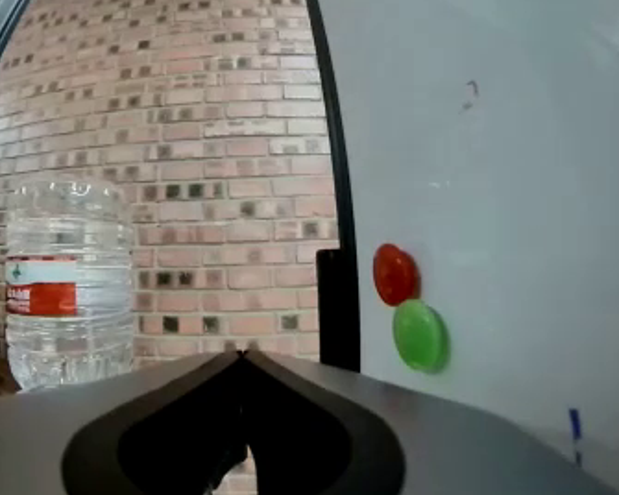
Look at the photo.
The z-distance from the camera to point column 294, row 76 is 29.7in.
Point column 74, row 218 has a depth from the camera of 14.1in.
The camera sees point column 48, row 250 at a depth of 12.9in.
